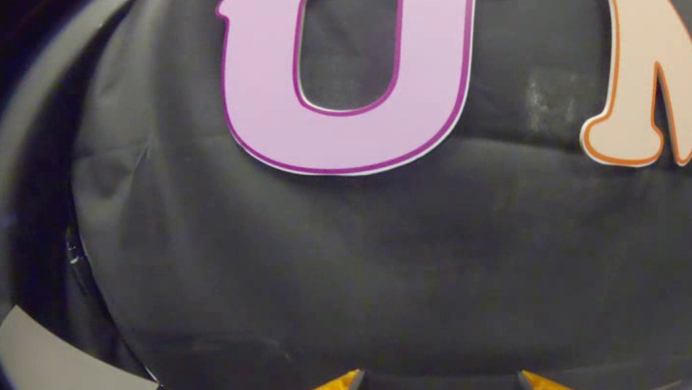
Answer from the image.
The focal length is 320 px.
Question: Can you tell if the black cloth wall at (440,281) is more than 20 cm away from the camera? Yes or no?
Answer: yes

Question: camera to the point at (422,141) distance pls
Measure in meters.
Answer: roughly 0.282 m

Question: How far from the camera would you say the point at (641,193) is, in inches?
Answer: roughly 9.1 in

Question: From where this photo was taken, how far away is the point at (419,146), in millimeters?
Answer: roughly 285 mm

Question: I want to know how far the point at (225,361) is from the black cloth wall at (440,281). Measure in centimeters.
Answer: roughly 44.2 cm

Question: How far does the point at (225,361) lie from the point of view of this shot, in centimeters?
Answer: roughly 48.8 cm

